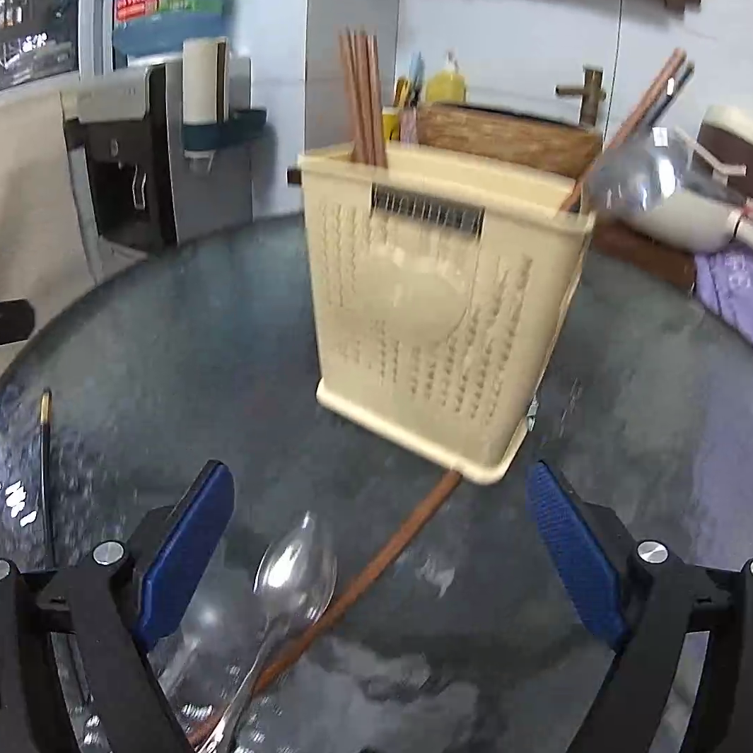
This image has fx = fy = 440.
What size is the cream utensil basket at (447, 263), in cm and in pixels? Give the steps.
True size ≈ 17.2 cm
Edge pixels: (387, 438), (456, 153)
Size in pixels = √((456 − 387)² + (438 − 153)²) = 293 px
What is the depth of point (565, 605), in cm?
17.1
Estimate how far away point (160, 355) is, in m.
0.318
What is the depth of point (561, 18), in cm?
77.4
